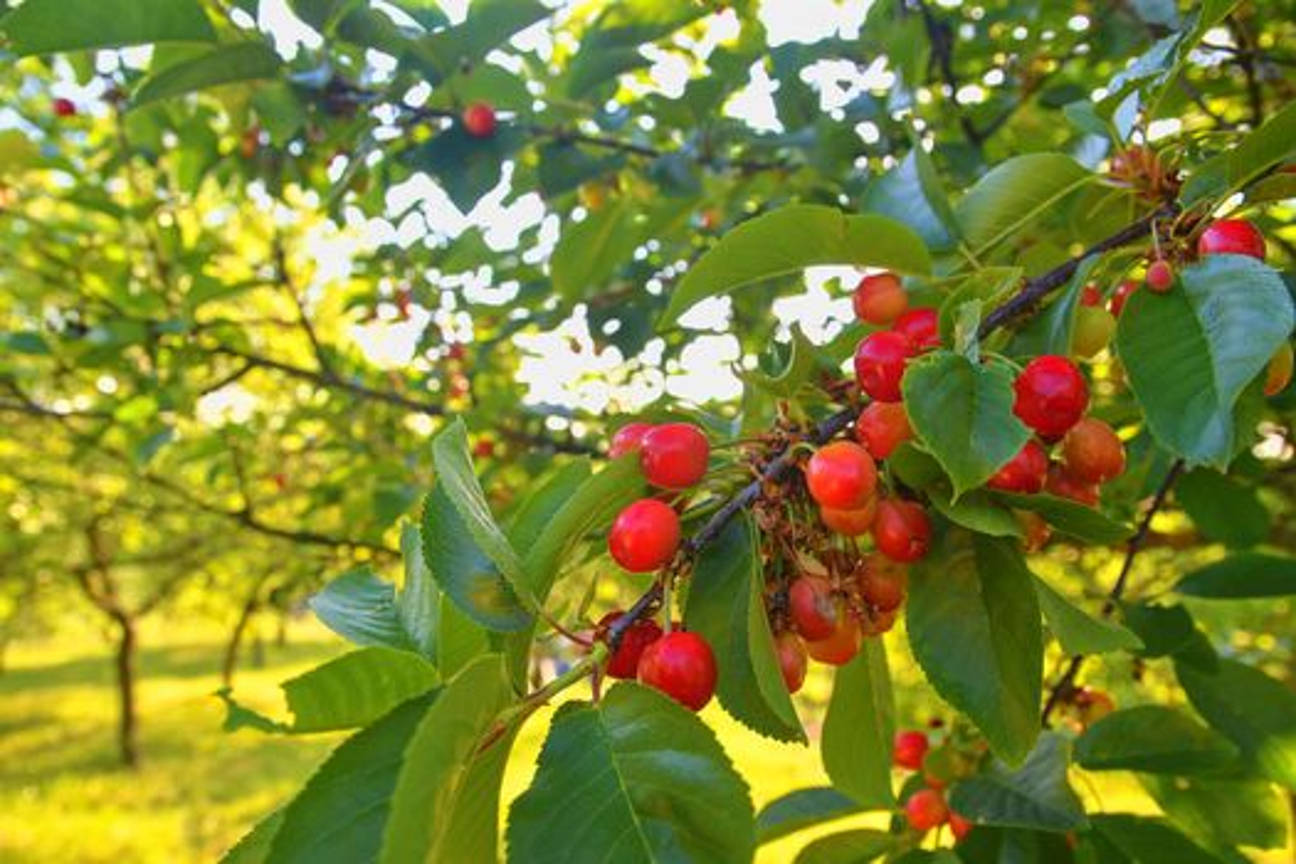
(1) The cherry at pixel [680, 667]: how wide in inches? Format: JSON
Solution: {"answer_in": 0.8}
